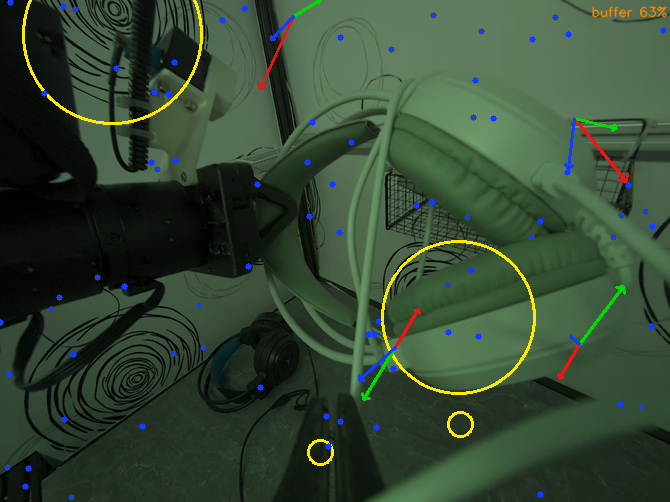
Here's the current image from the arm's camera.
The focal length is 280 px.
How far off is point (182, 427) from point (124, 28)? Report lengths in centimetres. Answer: 70.6 centimetres
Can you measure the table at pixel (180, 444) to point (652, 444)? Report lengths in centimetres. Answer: 77.1 centimetres
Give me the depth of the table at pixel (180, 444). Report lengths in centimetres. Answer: 51.3 centimetres
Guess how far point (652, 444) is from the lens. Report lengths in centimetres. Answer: 43.4 centimetres
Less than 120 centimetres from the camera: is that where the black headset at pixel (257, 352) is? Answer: yes
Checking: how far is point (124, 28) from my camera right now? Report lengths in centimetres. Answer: 49.5 centimetres
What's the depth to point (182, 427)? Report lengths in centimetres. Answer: 54.2 centimetres
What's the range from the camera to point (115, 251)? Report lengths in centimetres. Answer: 14.1 centimetres
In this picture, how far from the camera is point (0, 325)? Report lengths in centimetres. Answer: 11.8 centimetres
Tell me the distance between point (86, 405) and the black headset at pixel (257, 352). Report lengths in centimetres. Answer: 37.8 centimetres
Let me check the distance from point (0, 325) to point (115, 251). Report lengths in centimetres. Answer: 5.0 centimetres
